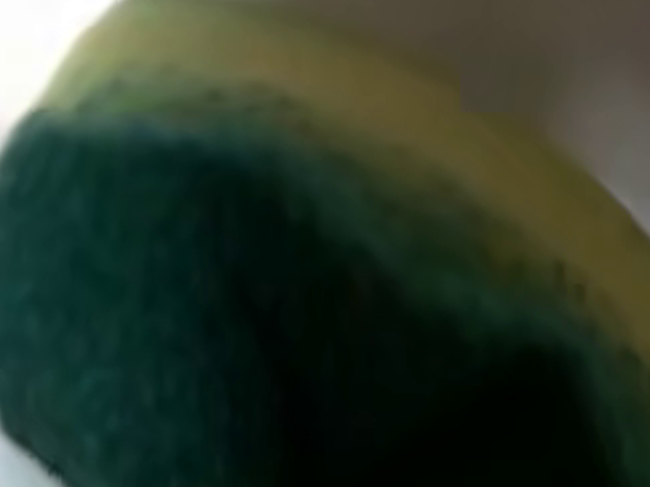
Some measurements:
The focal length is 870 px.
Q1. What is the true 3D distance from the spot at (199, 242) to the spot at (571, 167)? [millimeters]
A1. Around 56 mm, point to point.

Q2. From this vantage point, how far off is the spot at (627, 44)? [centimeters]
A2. Depth: 11.4 cm.

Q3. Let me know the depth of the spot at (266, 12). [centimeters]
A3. The camera is 9.1 cm from the spot at (266, 12).

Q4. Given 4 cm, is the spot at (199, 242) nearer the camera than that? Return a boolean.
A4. False

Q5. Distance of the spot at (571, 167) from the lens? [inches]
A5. 4.7 in from the camera.

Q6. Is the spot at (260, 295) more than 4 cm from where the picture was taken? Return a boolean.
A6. True

